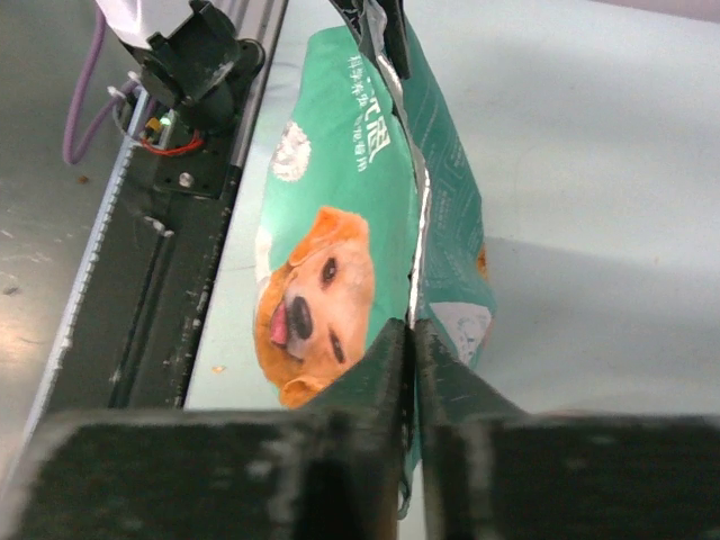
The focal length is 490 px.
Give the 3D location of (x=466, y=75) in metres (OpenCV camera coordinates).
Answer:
(0.130, -0.236, 0.580)

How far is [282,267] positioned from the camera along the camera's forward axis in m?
0.280

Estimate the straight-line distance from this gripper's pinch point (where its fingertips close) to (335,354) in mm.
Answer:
80

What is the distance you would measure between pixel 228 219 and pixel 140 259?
9.6 centimetres

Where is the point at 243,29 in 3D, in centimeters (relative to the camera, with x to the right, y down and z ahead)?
(-14.0, -29.1, 60.2)

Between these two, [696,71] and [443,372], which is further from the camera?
[696,71]

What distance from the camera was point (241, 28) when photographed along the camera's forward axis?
602 mm

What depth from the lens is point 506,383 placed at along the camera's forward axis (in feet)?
1.571

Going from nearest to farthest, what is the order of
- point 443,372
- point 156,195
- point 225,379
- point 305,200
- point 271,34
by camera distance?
point 443,372
point 305,200
point 225,379
point 156,195
point 271,34

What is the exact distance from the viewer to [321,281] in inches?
9.36

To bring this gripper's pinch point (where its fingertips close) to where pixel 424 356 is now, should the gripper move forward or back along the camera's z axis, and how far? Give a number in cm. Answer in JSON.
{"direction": "back", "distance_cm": 4.0}

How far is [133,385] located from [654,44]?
729 millimetres

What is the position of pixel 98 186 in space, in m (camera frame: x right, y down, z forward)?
(-0.277, -0.089, 0.544)

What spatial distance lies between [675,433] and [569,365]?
49.8 cm

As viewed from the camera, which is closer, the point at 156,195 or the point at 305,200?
the point at 305,200

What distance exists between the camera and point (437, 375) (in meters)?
0.096

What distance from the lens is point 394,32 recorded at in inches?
7.07

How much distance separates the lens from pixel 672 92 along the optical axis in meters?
0.569

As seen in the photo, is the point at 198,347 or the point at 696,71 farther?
the point at 696,71

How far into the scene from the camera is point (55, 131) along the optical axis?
564mm

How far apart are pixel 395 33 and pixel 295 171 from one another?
116mm

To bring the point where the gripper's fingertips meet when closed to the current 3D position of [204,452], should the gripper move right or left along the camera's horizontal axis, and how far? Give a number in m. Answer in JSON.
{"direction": "left", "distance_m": 0.026}

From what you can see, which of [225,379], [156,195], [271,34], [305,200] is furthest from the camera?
[271,34]

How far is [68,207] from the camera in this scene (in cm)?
53.7

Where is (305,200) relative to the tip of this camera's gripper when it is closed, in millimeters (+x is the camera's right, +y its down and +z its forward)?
(-44, -56, 122)

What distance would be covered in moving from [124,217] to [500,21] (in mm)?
503

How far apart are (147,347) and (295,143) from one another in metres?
0.311
